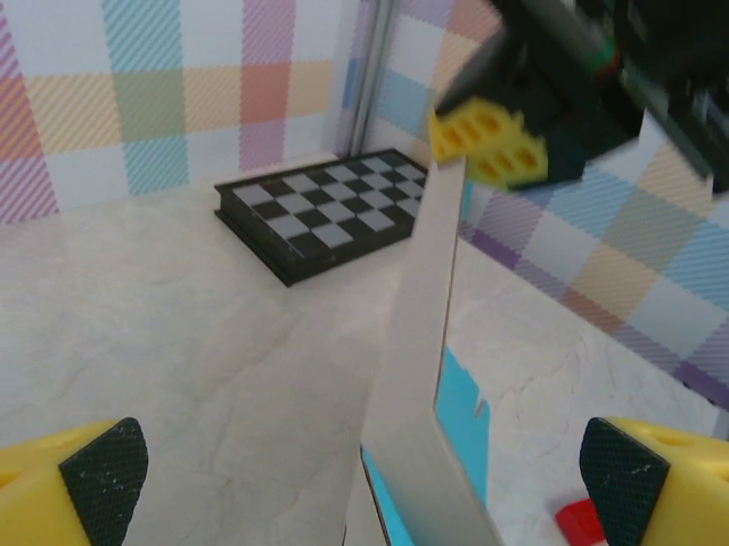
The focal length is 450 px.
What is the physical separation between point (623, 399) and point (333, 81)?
25.25 inches

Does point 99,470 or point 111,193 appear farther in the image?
point 111,193

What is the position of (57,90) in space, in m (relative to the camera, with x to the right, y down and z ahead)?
(-0.330, -0.203, 0.486)

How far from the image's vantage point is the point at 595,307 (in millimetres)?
663

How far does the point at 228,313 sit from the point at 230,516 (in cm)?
21.3

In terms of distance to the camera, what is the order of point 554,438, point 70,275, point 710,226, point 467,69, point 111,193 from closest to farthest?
point 467,69
point 554,438
point 70,275
point 710,226
point 111,193

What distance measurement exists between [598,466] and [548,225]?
645mm

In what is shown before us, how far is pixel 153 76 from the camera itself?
0.550m

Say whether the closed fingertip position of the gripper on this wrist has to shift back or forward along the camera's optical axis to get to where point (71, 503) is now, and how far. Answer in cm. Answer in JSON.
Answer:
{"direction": "back", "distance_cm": 2.2}

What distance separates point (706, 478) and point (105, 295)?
0.517 meters

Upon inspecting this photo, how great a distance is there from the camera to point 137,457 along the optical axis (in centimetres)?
9.0

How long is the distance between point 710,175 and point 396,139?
72.4cm

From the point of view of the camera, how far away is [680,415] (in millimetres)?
500

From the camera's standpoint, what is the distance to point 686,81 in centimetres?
12.0

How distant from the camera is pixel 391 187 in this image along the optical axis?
0.700m

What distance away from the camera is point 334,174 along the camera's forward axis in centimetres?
69.1

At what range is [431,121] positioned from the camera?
0.183m

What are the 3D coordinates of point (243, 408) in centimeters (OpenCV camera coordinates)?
(-10.3, 12.1, 40.1)

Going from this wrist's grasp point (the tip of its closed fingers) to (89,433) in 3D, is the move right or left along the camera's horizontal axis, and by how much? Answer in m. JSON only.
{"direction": "left", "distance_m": 0.050}

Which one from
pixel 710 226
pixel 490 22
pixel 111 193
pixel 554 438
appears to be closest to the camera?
pixel 554 438

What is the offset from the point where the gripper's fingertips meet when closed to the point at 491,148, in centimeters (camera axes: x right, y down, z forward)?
(5.0, -8.4, 7.9)

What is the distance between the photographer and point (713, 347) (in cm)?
57.1

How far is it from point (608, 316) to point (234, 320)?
0.531 metres

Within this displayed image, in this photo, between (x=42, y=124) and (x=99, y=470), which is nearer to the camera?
(x=99, y=470)

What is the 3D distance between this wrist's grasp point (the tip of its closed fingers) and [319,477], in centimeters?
30.6

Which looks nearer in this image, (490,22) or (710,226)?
(710,226)

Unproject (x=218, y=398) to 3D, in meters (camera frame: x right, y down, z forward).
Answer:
(-0.127, 0.113, 0.404)
